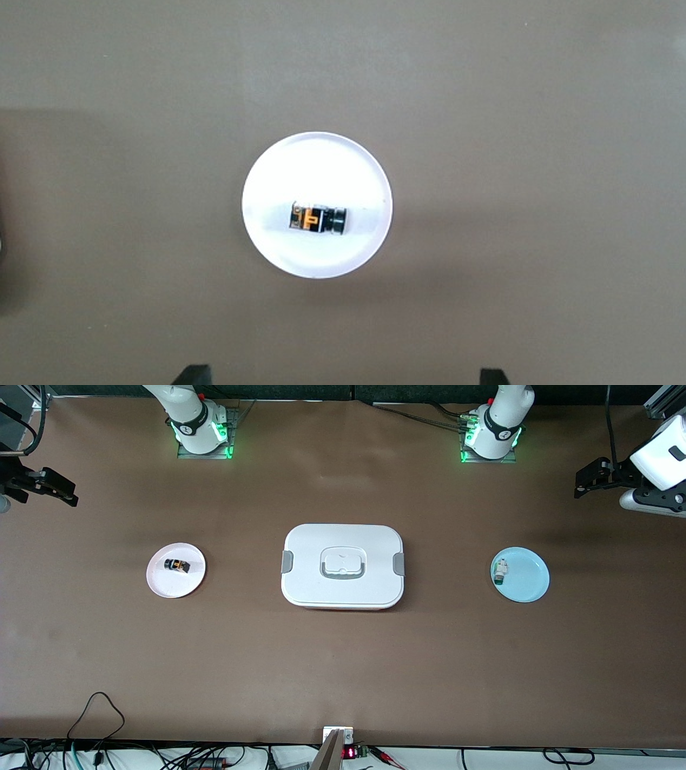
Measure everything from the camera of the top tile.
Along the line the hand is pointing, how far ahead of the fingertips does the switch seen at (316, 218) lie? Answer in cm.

39.0 cm

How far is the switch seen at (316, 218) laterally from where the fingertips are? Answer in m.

0.062 m left

